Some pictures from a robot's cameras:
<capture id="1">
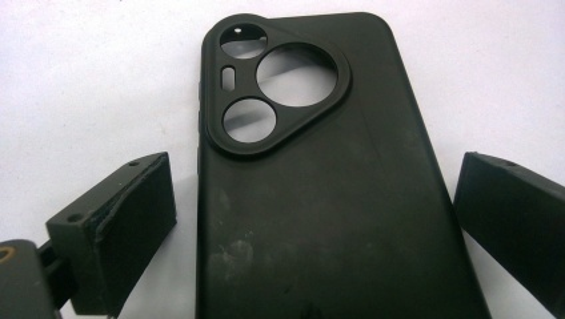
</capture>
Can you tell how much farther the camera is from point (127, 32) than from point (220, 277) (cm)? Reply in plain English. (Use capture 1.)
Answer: Point (127, 32) is farther by 5.2 cm.
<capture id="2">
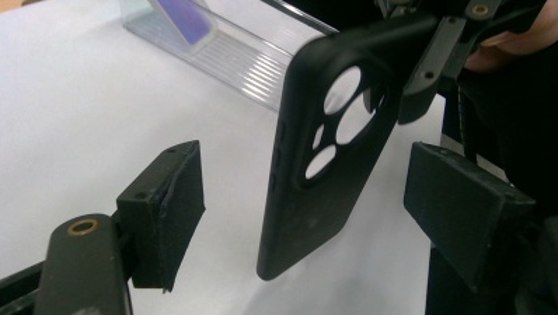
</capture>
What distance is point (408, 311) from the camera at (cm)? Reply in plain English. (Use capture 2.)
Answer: It's 24.6 cm away.
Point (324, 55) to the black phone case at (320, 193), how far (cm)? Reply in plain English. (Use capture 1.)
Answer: Straight line: 5.5 cm.
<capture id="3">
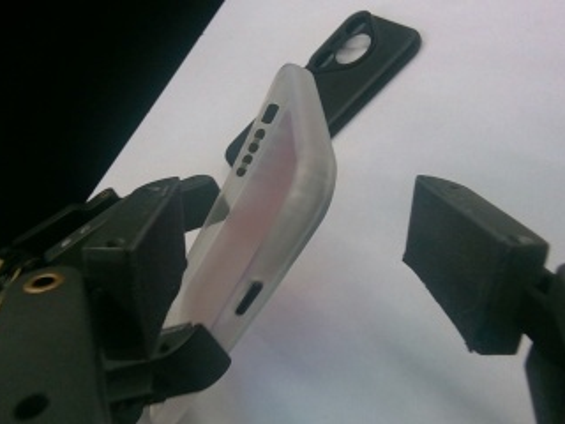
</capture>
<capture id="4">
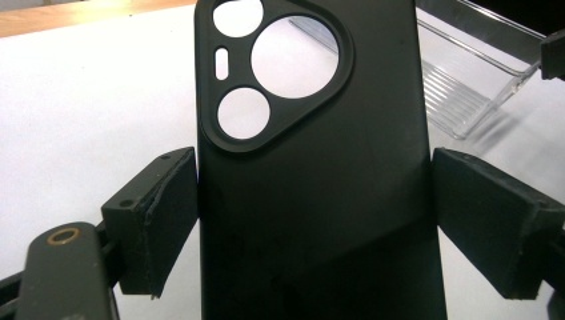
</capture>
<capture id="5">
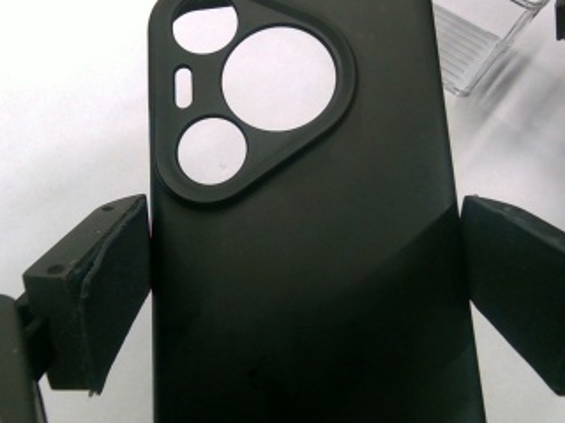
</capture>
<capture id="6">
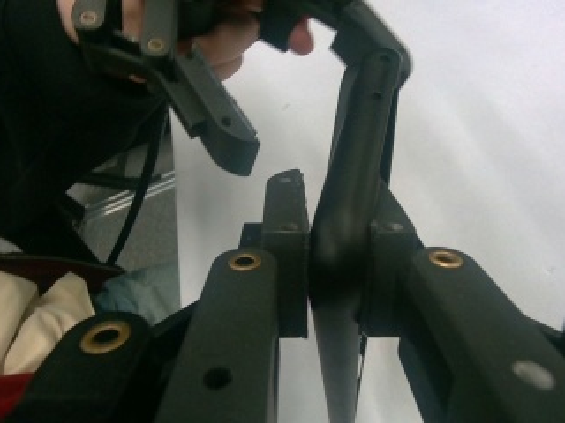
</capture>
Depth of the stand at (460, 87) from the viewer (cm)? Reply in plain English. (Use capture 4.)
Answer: It's about 31.4 cm away.
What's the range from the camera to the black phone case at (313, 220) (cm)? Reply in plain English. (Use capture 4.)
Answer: Depth: 8.1 cm.
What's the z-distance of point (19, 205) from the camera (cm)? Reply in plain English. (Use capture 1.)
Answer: I'd estimate 9.6 cm.
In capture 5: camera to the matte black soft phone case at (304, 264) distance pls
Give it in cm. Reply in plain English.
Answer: 8.2 cm or so.
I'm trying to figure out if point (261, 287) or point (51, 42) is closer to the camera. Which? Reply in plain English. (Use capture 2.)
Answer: Point (261, 287) is closer to the camera.
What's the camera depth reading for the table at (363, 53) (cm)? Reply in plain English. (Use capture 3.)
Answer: The depth is 29.1 cm.
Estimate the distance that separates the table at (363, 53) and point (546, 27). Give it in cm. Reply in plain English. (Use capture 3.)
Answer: Roughly 11.4 cm in a straight line.
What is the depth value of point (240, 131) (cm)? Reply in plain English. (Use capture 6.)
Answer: It's roughly 12.0 cm from the lens.
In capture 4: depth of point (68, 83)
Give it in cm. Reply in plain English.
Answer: Approximately 24.3 cm.
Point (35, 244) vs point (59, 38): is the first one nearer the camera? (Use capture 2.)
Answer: yes
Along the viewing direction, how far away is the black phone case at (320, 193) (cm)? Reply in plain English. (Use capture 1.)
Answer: 8.6 cm from the camera.
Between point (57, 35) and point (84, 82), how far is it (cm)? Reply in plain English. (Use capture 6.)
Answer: My estimate is 2.6 cm.
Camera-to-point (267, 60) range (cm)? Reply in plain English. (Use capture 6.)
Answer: 46.1 cm.
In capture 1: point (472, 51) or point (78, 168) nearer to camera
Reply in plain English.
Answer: Going with point (78, 168).
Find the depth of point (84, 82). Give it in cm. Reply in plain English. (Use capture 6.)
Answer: I'd estimate 22.8 cm.
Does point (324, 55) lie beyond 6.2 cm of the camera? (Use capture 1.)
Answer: yes
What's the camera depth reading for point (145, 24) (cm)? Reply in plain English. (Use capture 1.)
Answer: The camera is 13.2 cm from point (145, 24).
